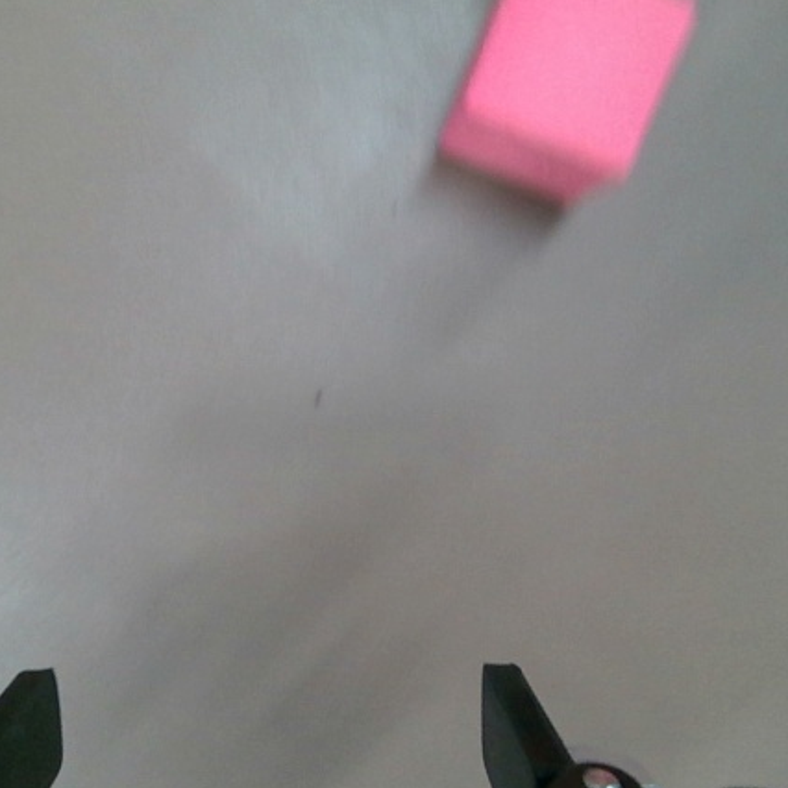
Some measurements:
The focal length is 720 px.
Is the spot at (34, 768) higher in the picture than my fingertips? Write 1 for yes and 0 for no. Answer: 0.
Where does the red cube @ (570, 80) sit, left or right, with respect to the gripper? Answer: Right.
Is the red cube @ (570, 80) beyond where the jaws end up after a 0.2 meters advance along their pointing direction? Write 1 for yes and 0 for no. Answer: 0
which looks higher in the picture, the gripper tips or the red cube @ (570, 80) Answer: The red cube @ (570, 80).
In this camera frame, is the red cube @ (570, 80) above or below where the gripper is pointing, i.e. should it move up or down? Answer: Up.
